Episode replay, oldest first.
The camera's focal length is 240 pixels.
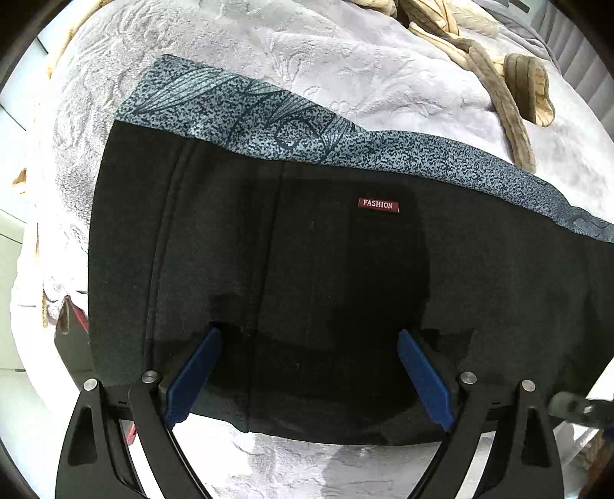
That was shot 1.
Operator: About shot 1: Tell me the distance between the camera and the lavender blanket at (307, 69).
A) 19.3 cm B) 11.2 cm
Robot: B
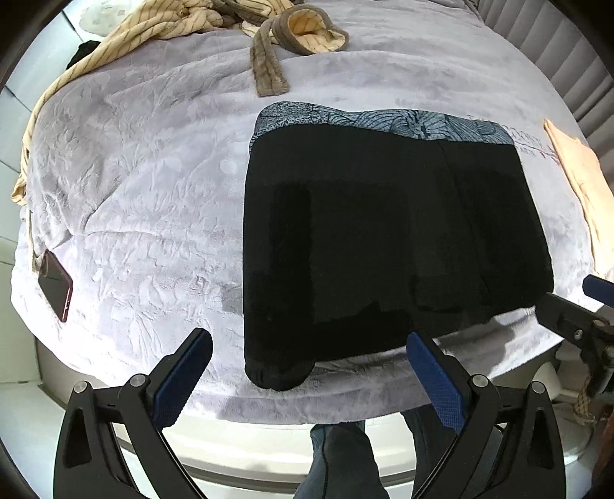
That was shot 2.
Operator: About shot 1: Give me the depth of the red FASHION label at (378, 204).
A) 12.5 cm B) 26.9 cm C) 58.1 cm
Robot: A
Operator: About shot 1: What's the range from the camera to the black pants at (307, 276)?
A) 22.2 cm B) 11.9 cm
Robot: B
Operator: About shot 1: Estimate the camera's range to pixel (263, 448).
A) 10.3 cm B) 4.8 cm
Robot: A
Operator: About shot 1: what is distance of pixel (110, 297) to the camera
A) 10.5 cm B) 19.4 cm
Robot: A
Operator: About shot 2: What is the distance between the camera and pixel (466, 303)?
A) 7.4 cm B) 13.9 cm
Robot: B
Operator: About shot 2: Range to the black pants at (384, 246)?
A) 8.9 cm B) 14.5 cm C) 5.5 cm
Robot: B
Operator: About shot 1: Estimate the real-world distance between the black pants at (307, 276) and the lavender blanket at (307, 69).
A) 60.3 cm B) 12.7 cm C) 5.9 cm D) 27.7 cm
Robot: B
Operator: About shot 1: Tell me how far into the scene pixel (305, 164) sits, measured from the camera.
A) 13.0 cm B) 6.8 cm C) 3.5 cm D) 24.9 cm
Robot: A
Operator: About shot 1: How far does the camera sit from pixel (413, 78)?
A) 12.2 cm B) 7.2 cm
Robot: A
